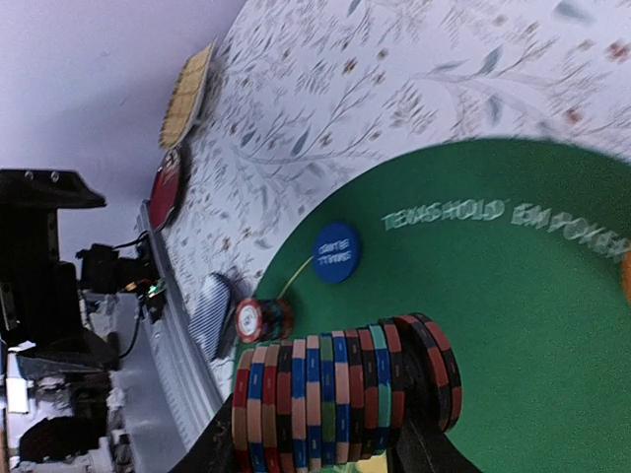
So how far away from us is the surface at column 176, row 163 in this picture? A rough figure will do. 541mm
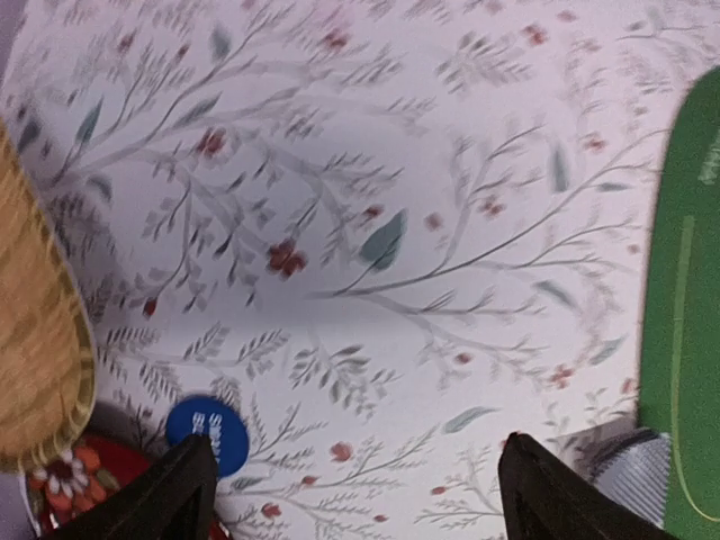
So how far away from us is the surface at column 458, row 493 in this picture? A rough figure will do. 185mm
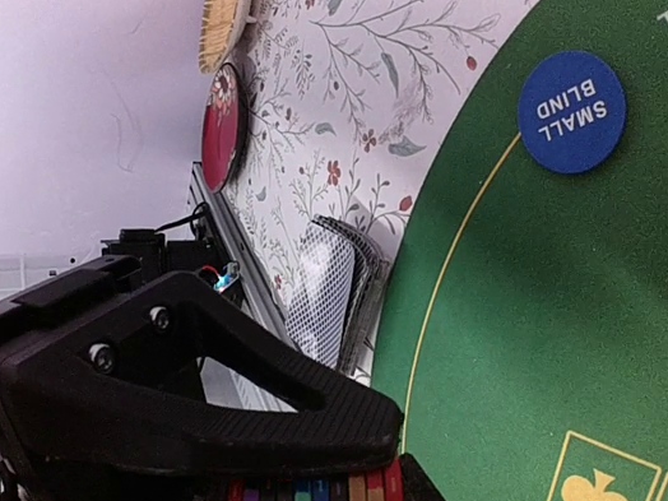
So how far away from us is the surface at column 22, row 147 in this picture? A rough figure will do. 532mm
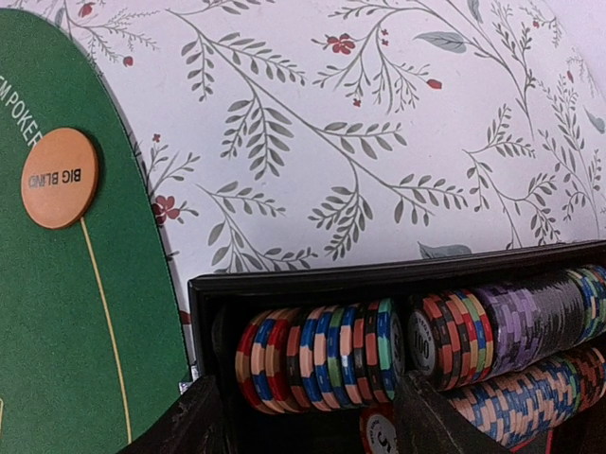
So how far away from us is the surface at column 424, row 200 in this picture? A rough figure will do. 141mm
